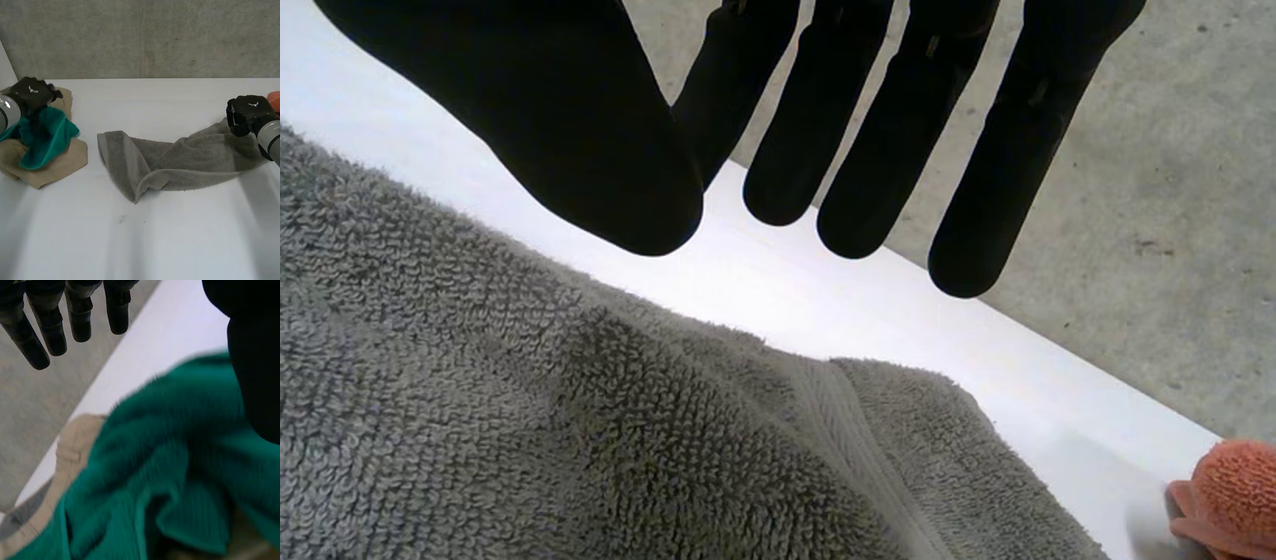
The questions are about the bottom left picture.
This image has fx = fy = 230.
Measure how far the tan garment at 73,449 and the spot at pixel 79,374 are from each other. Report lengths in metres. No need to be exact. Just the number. 0.28
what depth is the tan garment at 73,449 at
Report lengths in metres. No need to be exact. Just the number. 0.33
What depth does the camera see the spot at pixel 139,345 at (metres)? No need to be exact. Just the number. 0.53
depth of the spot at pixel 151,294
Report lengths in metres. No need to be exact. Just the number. 0.63
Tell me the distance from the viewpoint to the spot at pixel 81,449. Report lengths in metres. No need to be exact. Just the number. 0.32
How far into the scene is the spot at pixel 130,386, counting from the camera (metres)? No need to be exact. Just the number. 0.46
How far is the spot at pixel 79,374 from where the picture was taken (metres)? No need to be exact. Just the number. 0.56
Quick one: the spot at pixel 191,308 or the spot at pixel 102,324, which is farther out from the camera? spot at pixel 102,324
